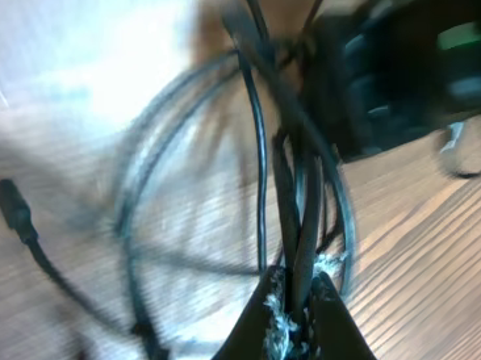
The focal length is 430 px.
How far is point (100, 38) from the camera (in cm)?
22.3
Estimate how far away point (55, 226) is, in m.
0.21
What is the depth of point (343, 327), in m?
0.07
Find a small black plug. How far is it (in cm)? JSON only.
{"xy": [12, 205], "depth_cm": 20.4}
